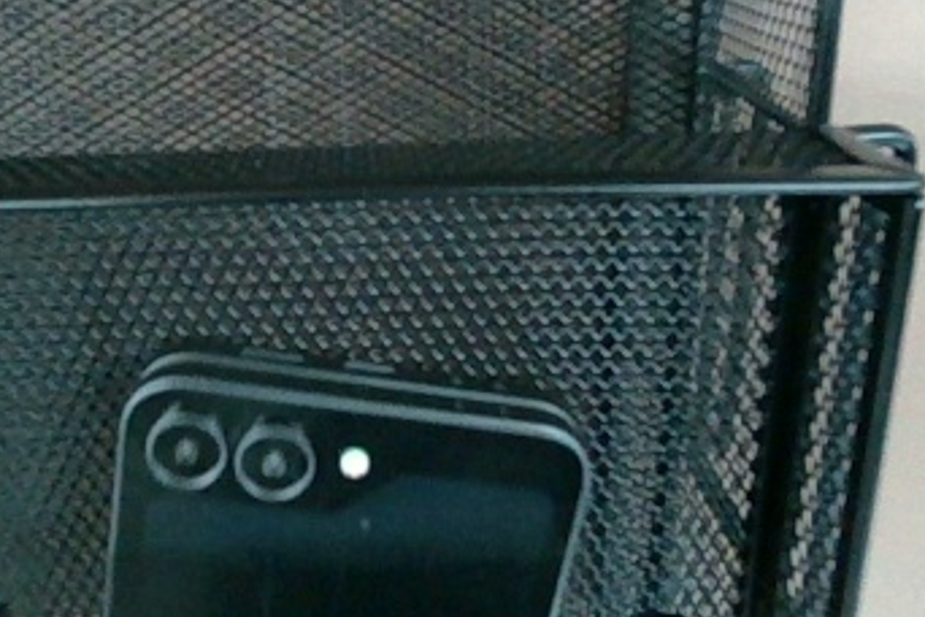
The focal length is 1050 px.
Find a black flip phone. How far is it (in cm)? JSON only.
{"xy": [334, 612], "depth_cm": 17.4}
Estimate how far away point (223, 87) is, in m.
0.28
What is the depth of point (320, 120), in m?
0.28
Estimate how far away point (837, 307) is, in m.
0.15
